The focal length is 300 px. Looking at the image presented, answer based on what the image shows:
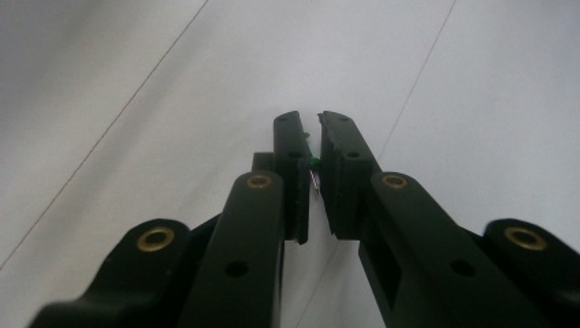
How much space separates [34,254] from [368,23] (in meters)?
0.152

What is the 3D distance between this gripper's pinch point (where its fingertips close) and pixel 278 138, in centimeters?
2.0

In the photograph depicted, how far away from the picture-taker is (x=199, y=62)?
0.117 metres

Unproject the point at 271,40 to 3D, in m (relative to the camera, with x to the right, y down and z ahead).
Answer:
(-0.008, -0.051, 0.123)

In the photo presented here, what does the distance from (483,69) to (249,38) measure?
10.2 centimetres

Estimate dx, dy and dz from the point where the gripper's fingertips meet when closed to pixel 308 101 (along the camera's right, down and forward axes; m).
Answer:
(0.003, -0.020, 0.010)

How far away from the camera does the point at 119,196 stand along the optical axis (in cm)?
10.3

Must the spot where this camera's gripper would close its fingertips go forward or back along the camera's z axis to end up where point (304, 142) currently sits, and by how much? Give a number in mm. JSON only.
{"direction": "back", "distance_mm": 20}

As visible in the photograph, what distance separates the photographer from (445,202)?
11.3cm

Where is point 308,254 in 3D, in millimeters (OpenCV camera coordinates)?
(6, 32, 104)

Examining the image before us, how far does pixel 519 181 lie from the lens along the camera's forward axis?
11.8 centimetres

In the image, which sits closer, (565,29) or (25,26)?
(25,26)

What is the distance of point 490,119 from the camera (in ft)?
0.404

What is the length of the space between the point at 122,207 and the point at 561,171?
0.170 meters

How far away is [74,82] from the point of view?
11.1 centimetres

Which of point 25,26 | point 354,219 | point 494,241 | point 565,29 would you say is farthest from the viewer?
point 565,29

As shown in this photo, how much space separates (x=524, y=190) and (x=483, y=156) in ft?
0.067

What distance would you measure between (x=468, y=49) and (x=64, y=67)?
0.544ft

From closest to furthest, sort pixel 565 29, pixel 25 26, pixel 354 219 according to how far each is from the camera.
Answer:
pixel 354 219 → pixel 25 26 → pixel 565 29

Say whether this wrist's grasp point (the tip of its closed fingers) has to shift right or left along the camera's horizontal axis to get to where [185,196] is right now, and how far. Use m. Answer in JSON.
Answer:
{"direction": "left", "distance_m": 0.042}

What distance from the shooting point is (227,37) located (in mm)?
121

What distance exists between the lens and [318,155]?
0.104 m

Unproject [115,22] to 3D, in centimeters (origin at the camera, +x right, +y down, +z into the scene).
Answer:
(-7.0, -5.7, 11.8)

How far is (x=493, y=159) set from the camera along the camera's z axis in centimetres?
11.9

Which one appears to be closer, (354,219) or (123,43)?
(354,219)

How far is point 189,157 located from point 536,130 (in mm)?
142
